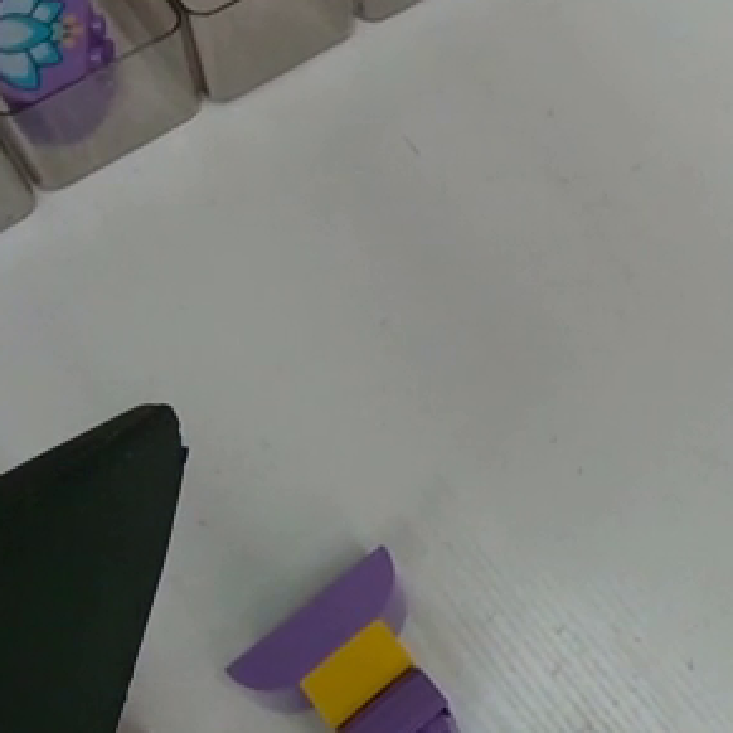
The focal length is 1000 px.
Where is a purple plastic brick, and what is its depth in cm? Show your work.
Position in the image: (363, 598)
Edges: (257, 694), (396, 582)
Apparent span = sqrt((396 - 257)**2 + (694 - 582)**2) = 179 px
Real span ~ 5.5 cm
Depth = focal length * real span / apparent span = 1000 * 5.5 / 179 = 30.7 cm
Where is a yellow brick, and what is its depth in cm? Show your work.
Position in the image: (371, 661)
Edges: (316, 706), (396, 641)
Apparent span = sqrt((396 - 316)**2 + (706 - 641)**2) = 103 px
Real span ~ 3.1 cm
Depth = focal length * real span / apparent span = 1000 * 3.1 / 103 = 30.1 cm
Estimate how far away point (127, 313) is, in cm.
38.6
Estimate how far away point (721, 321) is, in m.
0.416
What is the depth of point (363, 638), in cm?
31.8
